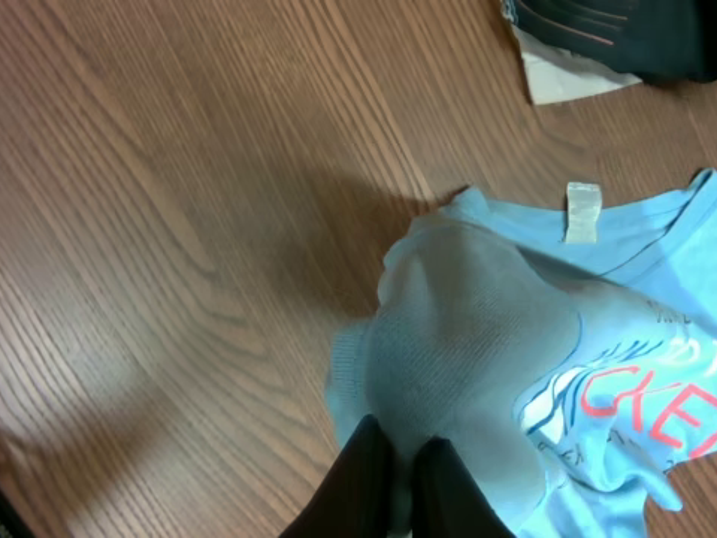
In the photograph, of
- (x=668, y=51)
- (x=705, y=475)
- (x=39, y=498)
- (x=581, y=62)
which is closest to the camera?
(x=668, y=51)

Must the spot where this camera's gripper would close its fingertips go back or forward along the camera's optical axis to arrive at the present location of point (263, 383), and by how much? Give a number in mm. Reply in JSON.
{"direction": "forward", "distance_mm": 266}

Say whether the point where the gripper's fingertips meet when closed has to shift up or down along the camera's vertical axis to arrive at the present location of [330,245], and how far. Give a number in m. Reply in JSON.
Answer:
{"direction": "up", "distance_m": 0.051}

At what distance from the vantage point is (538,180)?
356mm

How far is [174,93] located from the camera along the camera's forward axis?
338 millimetres

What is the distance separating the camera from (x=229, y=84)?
1.114ft

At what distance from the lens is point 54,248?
13.56 inches

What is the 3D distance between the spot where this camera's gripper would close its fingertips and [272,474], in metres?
0.307

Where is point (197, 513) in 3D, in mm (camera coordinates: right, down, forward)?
(-118, 181, 368)

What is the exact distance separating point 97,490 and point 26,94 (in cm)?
27.5

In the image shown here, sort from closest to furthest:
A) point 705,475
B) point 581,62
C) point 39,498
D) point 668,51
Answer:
1. point 668,51
2. point 581,62
3. point 39,498
4. point 705,475

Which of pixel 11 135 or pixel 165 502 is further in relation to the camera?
pixel 165 502

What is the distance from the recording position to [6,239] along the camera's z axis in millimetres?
343

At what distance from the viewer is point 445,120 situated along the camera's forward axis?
1.144 feet

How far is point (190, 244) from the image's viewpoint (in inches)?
13.73

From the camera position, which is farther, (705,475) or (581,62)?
(705,475)

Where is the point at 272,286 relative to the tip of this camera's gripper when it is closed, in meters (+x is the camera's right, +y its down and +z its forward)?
(-0.068, -0.022, 0.259)

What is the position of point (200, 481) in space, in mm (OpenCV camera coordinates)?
(-114, 156, 366)

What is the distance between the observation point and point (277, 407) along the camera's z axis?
0.363m

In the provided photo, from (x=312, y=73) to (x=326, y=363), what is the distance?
20.7 cm

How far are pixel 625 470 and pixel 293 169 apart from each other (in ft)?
1.136

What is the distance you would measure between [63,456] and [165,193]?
19.9cm

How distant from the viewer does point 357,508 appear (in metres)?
0.061

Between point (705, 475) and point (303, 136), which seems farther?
point (705, 475)

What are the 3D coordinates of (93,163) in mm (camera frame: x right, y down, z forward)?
(-176, -70, 341)

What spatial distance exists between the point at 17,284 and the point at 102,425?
4.38 inches

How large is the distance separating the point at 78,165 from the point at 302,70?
0.162 metres
